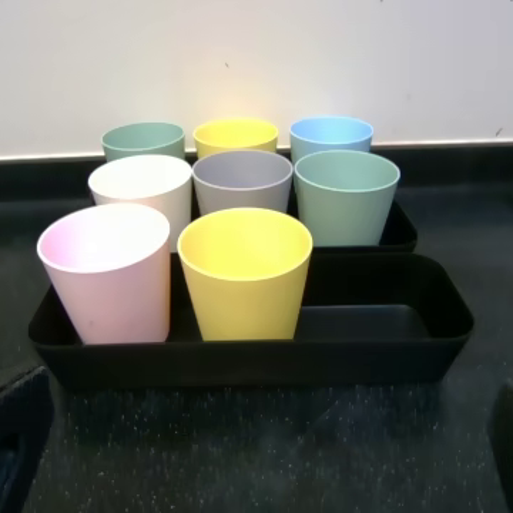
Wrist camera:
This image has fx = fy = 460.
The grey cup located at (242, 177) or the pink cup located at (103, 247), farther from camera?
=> the grey cup
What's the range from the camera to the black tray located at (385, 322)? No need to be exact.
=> 331 mm
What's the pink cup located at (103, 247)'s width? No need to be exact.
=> 67 mm
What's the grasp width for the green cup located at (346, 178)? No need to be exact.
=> 65 mm
